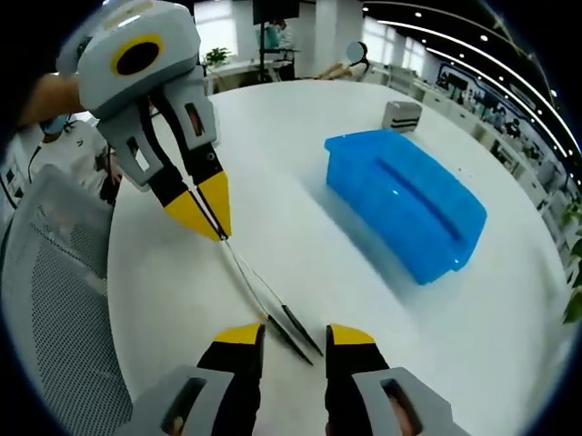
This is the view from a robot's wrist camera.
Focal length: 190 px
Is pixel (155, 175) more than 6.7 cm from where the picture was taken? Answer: yes
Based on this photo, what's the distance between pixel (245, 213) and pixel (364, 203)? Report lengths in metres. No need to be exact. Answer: about 0.11 m
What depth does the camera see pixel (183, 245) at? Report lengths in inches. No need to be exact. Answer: about 6 in
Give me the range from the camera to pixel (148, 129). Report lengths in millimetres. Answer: about 83 mm
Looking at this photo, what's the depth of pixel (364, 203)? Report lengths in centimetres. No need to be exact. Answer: about 17 cm
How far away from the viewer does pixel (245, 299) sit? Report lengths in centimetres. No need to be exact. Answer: about 14 cm
